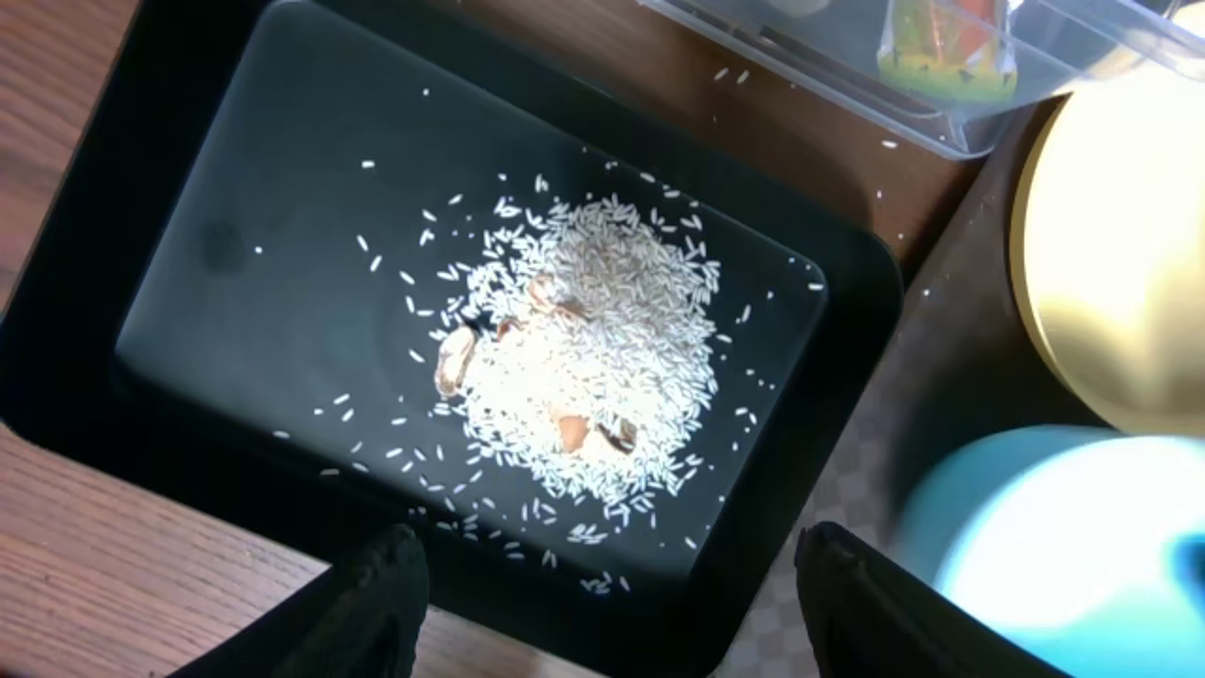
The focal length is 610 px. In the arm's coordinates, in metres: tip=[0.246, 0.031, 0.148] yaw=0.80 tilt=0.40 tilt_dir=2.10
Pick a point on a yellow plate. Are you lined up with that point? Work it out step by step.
Yellow plate: at (1106, 247)
Where the gripper would land: (562, 396)
Gap right in the image: about 0.236 m
Gap up in the image: about 0.062 m
Image right, in the arm's axes = (cos(yaw), sin(yaw)) = (cos(0.80), sin(0.80)) = (0.697, 0.717)
Image up, in the arm's axes = (-sin(yaw), cos(yaw)) = (-0.717, 0.697)
Move = gap right * image right + gap up * image up = 0.236 * (0.697, 0.717) + 0.062 * (-0.717, 0.697) = (0.120, 0.212) m
Target = tip + move = (0.246, 0.031) + (0.120, 0.212) = (0.366, 0.243) m
Distance to move = sqrt(0.120^2 + 0.212^2) = 0.244 m
Lined up (within 0.02 m)? 0.244 >= 0.02, so no
